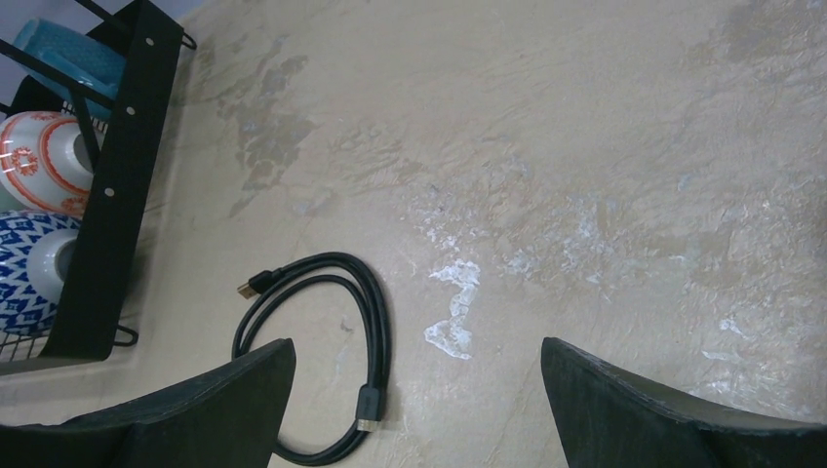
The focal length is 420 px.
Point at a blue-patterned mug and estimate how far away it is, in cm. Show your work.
Pixel: (38, 233)
Endpoints: (39, 212), (39, 333)
Apparent size = 333 - 212 = 121 px
Physical size ≈ 10.7 cm
Distance = focal length × physical size / apparent size = 420 × 10.7 / 121 = 37.1 cm
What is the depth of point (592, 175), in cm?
24.4
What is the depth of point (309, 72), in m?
0.401
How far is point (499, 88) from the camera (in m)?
0.294
